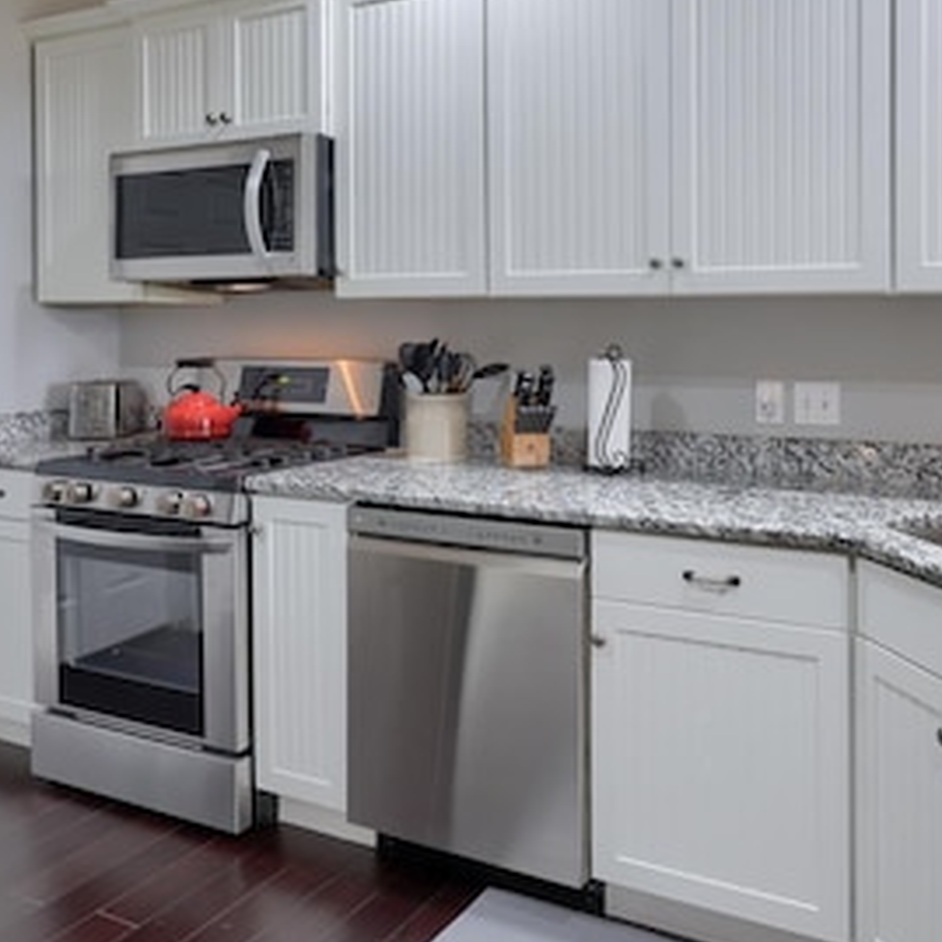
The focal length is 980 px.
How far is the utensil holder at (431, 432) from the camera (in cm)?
292.6
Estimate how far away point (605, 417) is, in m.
2.64
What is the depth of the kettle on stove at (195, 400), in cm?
320.9
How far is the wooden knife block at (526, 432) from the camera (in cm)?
278.9
